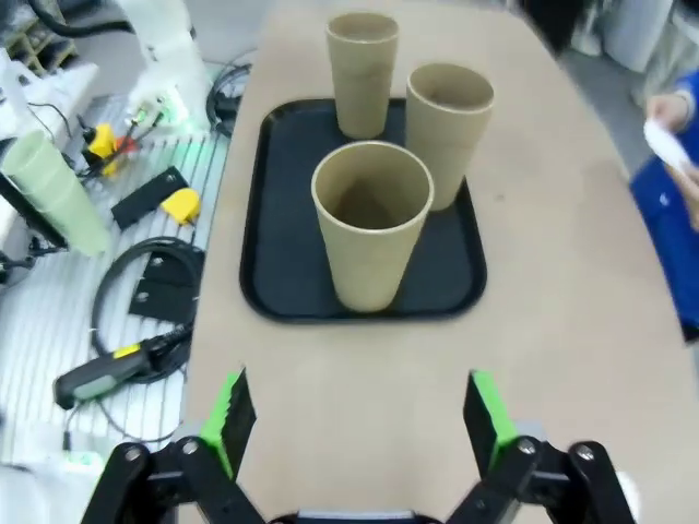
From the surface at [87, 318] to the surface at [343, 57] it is 54.5 centimeters.
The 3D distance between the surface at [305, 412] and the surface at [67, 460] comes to 32.6 centimeters.
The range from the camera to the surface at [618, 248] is 44.1 centimeters.
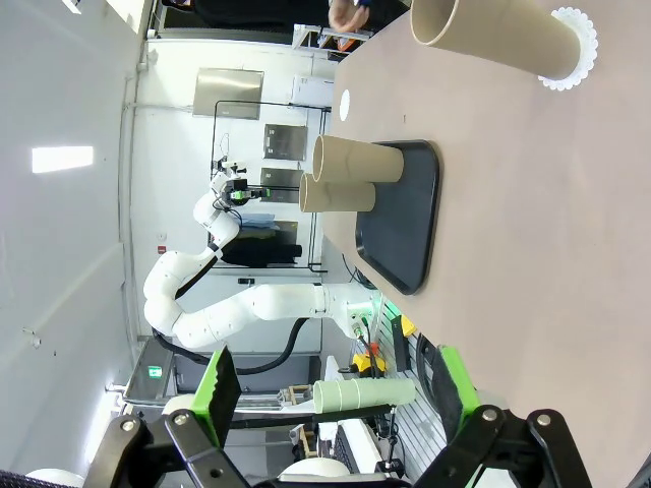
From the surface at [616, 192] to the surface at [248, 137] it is 427.3 centimeters.
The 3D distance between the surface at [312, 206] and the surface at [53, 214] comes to 256.1 centimeters.
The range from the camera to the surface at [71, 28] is 193.7 centimeters.
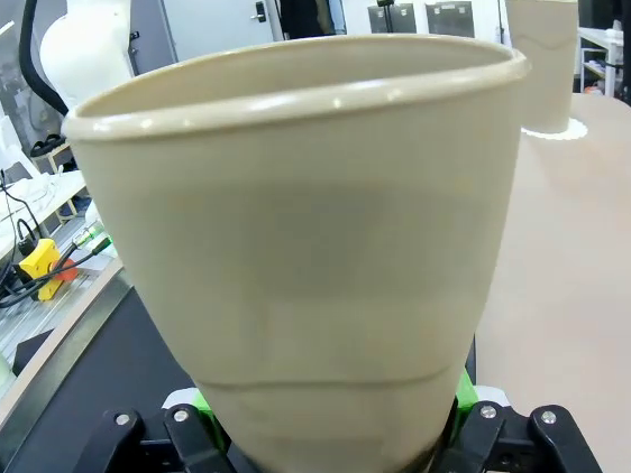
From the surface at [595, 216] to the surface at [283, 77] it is 27.9 centimeters.
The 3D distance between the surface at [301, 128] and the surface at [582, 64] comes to 328.8 centimeters.
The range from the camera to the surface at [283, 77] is 10.8 centimeters.
